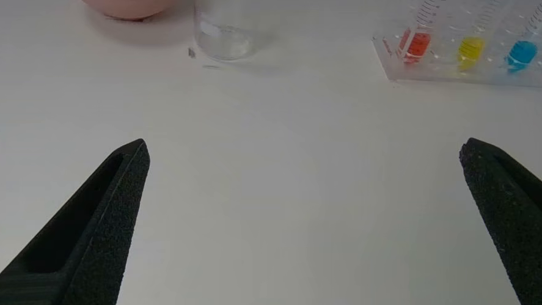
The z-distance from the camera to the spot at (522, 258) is 86 millimetres.
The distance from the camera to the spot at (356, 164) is 383 millimetres.
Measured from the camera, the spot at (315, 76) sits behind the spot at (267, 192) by 106 millimetres.
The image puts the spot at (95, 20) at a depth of 471 millimetres.
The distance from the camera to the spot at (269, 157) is 375 millimetres.
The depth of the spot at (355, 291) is 302 millimetres.
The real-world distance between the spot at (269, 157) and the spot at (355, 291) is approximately 143 millimetres.
